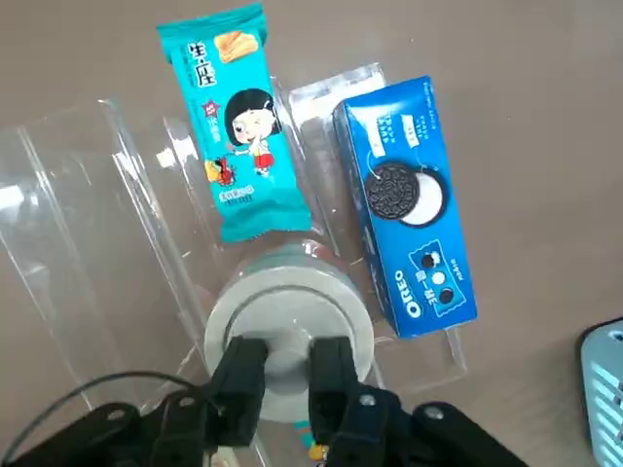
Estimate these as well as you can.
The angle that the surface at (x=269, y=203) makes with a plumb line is 60°.
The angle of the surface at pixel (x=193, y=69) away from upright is 86°.
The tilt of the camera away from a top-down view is 10°.
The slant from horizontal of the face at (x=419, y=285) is 1°.
